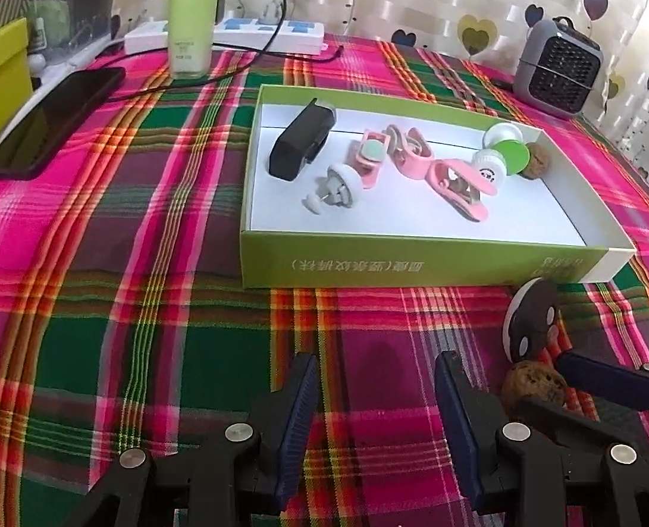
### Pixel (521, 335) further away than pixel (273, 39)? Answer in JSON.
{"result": false}

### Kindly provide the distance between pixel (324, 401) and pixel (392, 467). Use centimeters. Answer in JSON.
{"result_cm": 3.7}

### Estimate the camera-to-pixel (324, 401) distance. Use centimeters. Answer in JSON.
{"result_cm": 13.6}

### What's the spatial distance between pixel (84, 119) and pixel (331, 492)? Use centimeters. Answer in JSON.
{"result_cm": 31.7}

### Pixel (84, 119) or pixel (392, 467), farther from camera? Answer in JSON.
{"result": "pixel (84, 119)"}

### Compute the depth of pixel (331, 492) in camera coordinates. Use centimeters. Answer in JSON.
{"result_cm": 11.3}

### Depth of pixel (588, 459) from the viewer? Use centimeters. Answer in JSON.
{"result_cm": 5.8}

